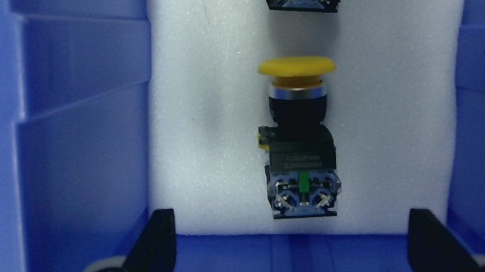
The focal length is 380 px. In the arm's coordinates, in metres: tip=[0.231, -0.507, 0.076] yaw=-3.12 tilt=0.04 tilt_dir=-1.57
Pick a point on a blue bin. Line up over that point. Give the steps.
Blue bin: at (76, 28)
Going straight down, the gripper lands at: (291, 191)
Error right in the image ~ -0.076 m
Error up in the image ~ 0.079 m
Image right, in the arm's axes = (cos(yaw), sin(yaw)) = (cos(-3.12), sin(-3.12)) = (-1.000, -0.022)
Image up, in the arm's axes = (-sin(yaw), cos(yaw)) = (0.022, -1.000)
Move = error right * image right + error up * image up = -0.076 * (-1.000, -0.022) + 0.079 * (0.022, -1.000) = (0.078, -0.077) m
Target = tip + move = (0.231, -0.507) + (0.078, -0.077) = (0.309, -0.584) m
Distance to move = sqrt(0.078**2 + (-0.077)**2) = 0.110 m
Lined up to begin with (within 0.02 m)? 0.110 >= 0.02, so no
